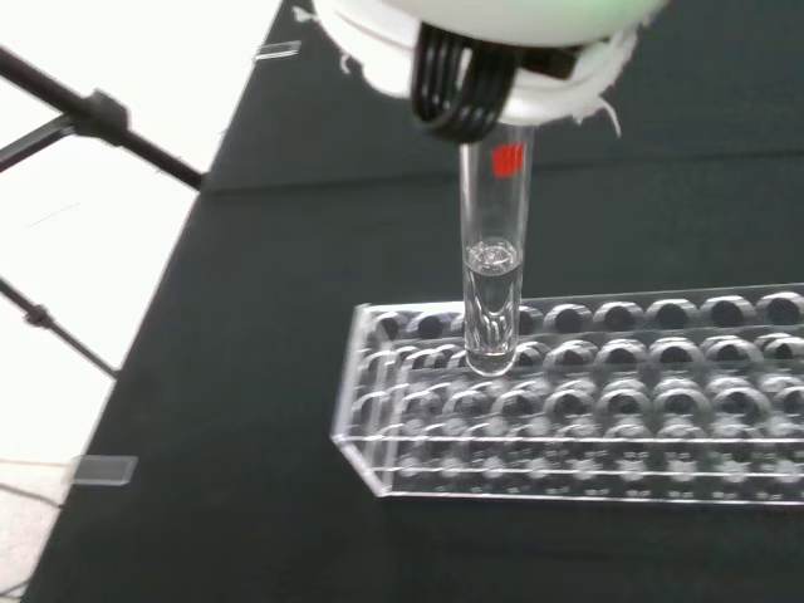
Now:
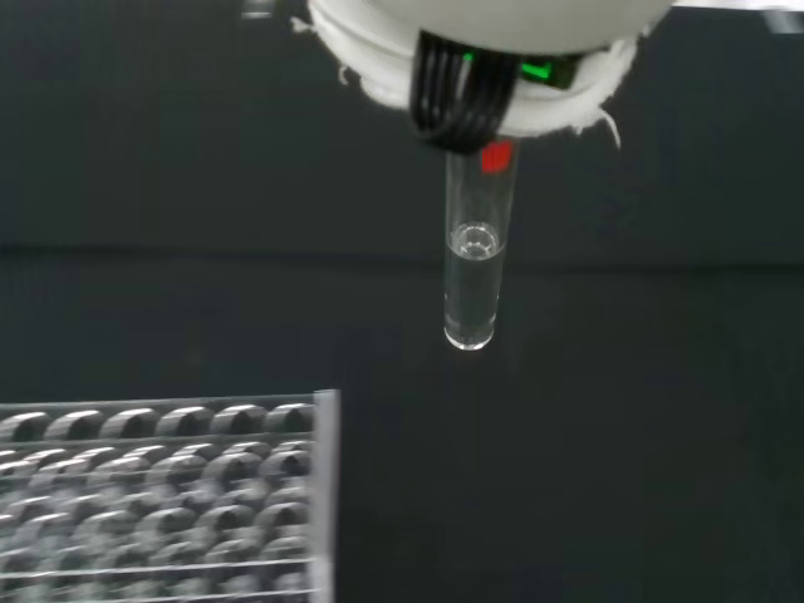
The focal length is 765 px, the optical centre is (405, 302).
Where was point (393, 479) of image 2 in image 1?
out of view
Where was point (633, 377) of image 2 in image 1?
out of view
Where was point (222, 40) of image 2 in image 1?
out of view
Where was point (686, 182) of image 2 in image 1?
out of view
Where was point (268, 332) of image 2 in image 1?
[746, 231]
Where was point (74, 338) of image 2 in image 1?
[553, 247]
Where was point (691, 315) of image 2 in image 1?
out of view
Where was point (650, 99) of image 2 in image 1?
out of view
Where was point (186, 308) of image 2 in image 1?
[654, 213]
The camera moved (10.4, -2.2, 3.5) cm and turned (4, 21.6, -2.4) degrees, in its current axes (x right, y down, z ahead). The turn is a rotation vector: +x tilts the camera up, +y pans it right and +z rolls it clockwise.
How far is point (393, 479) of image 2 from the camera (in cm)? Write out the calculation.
Match in image 1: out of view, so can't triangulate
Depth by eye: about 41.3 cm
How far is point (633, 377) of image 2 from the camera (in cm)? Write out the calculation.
Match in image 1: out of view, so can't triangulate
Depth by eye: about 46.5 cm
